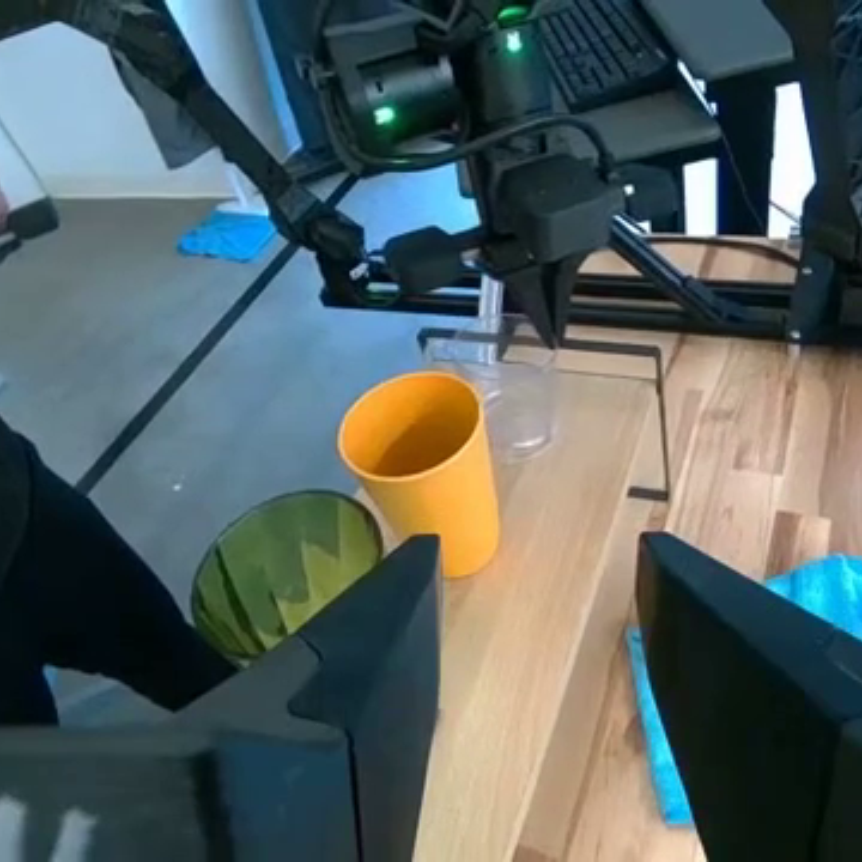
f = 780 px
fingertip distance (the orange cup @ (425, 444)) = 0.383 m.
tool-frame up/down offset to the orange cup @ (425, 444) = 0.121 m down.
